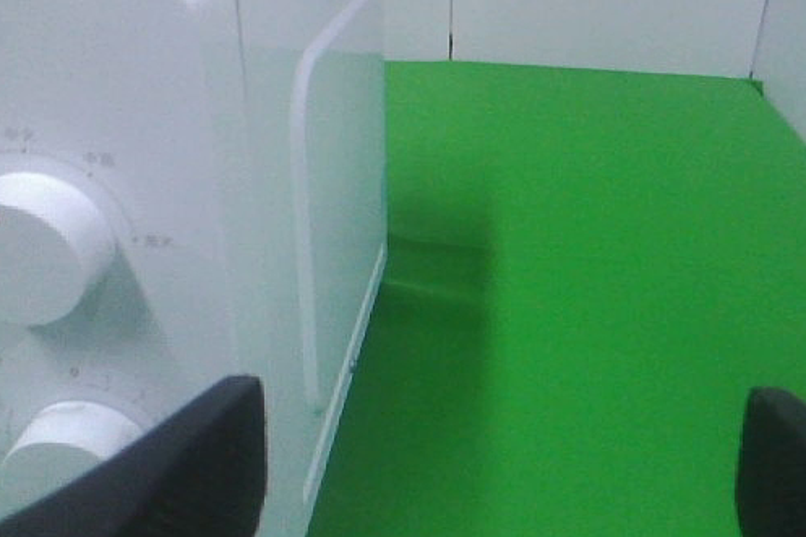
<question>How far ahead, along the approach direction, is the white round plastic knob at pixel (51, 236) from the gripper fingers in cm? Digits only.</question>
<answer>8.6</answer>
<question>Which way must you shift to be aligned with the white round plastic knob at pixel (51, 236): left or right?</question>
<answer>left</answer>
